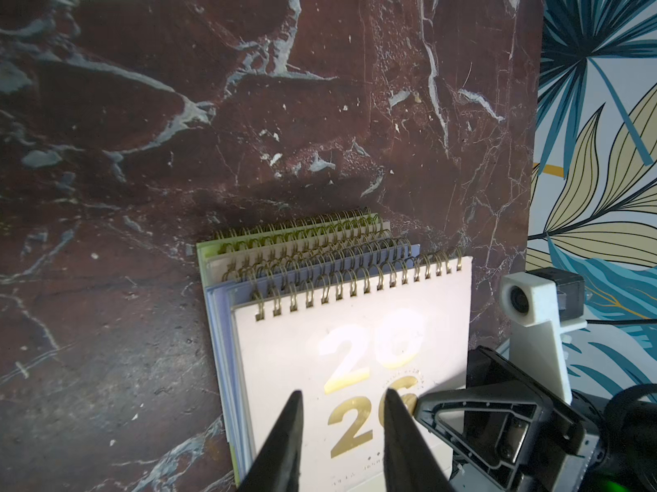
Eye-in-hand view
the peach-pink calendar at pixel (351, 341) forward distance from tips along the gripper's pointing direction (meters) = 0.06
